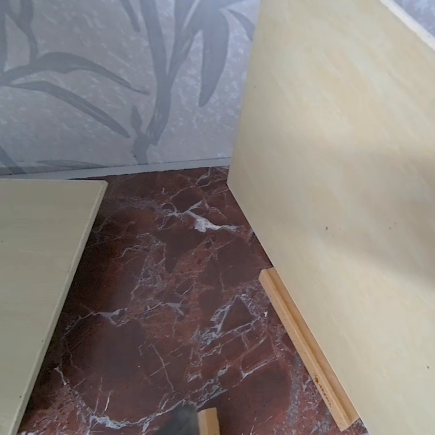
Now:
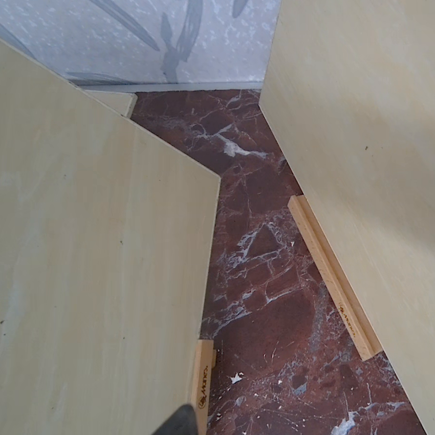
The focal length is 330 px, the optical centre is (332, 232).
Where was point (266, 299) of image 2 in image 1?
[241, 374]
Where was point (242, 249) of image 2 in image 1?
[216, 324]
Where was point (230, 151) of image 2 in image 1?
[201, 226]
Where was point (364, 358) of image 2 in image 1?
[342, 427]
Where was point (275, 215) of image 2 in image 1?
[247, 287]
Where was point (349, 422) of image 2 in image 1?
out of view
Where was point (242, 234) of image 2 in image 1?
[215, 309]
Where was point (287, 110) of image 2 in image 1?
[253, 190]
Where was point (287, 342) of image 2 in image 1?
[264, 418]
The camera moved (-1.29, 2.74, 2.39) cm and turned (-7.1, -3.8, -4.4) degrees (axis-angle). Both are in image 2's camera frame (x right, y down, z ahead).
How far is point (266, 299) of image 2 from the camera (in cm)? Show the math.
Same point in image 1: (241, 374)
Lens distortion: small, but non-square pixels can throw off triangulation
Depth ≈ 41.8 cm
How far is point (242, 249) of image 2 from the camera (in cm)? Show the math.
Same point in image 1: (216, 324)
Lens distortion: small, but non-square pixels can throw off triangulation
Depth ≈ 43.9 cm
